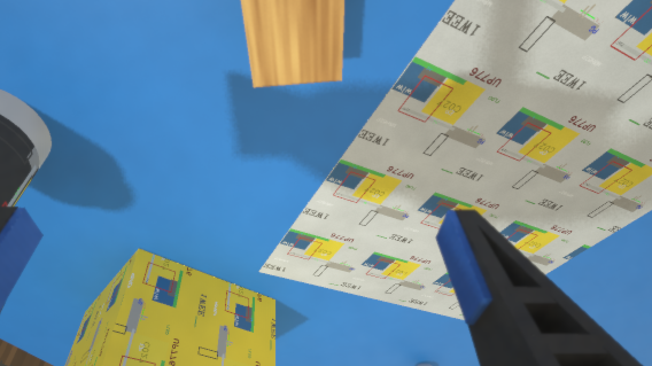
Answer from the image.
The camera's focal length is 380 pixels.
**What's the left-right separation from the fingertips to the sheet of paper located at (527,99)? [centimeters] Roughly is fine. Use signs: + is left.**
-13

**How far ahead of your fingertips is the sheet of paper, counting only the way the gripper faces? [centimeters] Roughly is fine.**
11

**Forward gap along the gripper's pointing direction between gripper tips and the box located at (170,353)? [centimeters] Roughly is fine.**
4

